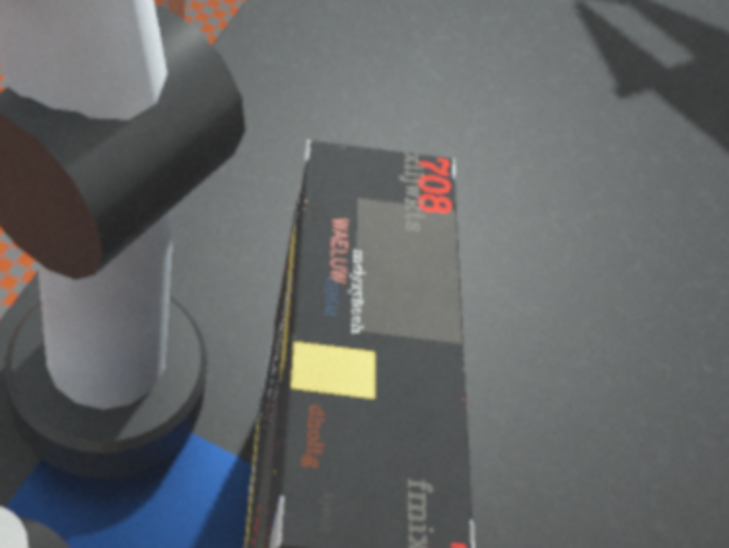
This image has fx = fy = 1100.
Query: Camera distance of the box at pixel (x=356, y=451)?
Result: 0.349 m, roughly.
Query: Which one is less deep in the scene, the spot at (x=399, y=543) or the spot at (x=74, y=317)?
Result: The spot at (x=399, y=543), I think.
Query: Check whether the distance from the camera to the spot at (x=191, y=325) exceeds 0.34 m. (yes/no)
Result: Yes
Query: The spot at (x=634, y=78) or the spot at (x=115, y=356), which one's closer?
Result: The spot at (x=115, y=356).
Query: What distance is there between the spot at (x=137, y=424) and the box at pixel (x=356, y=451)?
Result: My estimate is 0.222 m.
Query: Along the viewing direction, how far away is the spot at (x=137, y=424)?
Result: It's roughly 0.541 m from the lens.
